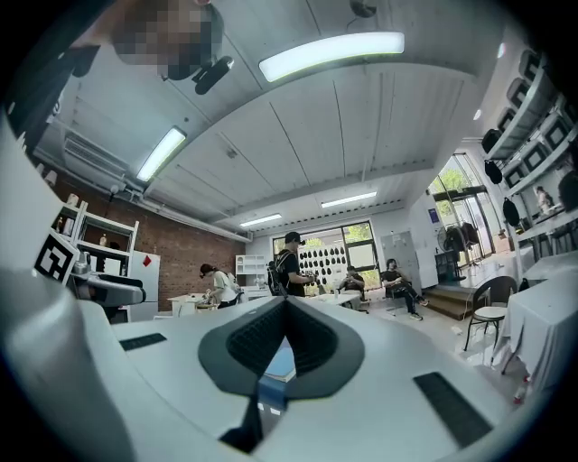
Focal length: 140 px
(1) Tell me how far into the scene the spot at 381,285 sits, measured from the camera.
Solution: 3.63 m.
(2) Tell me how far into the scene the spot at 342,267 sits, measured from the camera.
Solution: 3.95 m.
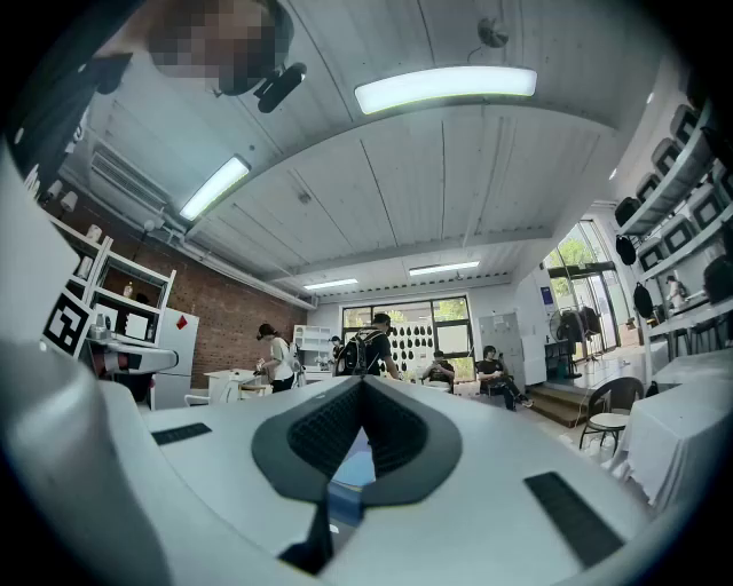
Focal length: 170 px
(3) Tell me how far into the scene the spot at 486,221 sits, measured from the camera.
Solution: 2.20 m.
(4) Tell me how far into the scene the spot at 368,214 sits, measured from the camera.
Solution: 2.23 m.
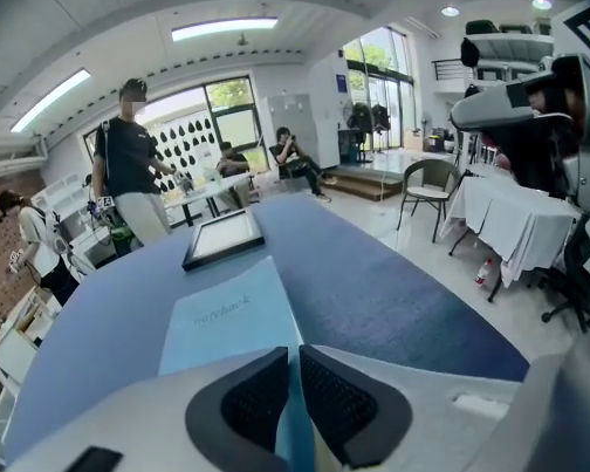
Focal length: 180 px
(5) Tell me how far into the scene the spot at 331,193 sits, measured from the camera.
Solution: 3.16 m.
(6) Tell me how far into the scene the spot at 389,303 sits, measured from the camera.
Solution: 0.17 m.
